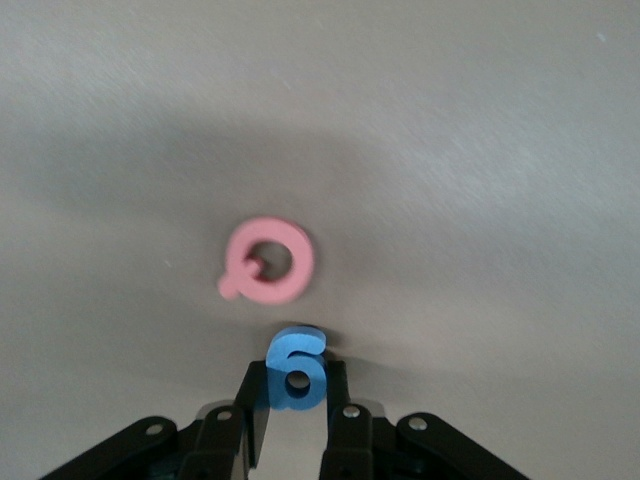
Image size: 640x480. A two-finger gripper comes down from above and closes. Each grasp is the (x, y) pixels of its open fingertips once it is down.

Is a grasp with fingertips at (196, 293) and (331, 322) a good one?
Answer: No

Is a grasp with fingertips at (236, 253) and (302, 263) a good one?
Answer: No

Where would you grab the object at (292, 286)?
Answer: [[210, 221], [329, 296]]

